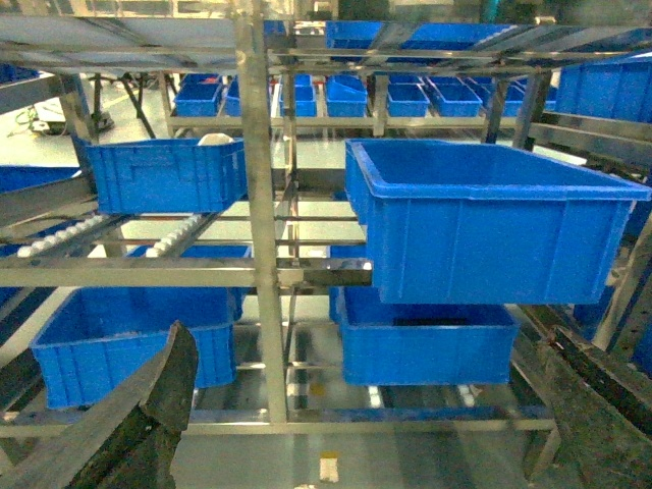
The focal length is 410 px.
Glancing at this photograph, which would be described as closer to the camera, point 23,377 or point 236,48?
point 236,48

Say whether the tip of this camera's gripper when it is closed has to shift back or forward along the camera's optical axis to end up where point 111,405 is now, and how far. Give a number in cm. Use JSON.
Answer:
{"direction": "back", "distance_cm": 2.9}

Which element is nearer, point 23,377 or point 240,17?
point 240,17

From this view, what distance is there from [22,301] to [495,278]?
117.9cm

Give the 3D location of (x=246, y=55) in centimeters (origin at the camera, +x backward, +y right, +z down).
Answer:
(-56.2, -12.1, -27.3)

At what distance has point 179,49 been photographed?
2.501 ft

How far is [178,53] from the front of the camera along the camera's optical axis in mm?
773

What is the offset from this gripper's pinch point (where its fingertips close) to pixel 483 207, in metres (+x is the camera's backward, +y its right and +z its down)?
(-0.426, 0.183, -0.082)

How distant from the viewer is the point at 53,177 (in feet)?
4.778

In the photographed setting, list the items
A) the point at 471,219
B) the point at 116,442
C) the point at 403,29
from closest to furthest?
the point at 116,442
the point at 471,219
the point at 403,29

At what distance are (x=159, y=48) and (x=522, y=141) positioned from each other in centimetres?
107.1

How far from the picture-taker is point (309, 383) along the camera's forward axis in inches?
54.71

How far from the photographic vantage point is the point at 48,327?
3.115 ft

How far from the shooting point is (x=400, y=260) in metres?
0.558

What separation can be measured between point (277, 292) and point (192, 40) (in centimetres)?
46.9

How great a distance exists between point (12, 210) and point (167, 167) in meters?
0.422

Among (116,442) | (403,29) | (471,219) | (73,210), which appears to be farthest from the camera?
(73,210)

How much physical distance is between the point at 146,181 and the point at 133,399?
1.019 m

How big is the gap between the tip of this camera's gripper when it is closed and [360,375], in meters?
0.980

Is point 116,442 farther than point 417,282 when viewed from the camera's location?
No

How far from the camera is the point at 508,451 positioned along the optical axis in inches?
46.80

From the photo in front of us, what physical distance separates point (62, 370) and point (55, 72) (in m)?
0.809

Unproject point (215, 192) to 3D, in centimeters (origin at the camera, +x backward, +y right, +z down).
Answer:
(-100.5, -29.0, -15.1)

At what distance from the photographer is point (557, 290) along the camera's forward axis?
58.5 cm

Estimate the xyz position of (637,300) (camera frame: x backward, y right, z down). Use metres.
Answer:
(-0.838, 0.625, 0.096)

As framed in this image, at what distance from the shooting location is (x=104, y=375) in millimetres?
937

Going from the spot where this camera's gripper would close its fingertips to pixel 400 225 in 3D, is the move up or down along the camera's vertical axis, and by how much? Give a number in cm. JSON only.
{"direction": "up", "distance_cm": 5.9}
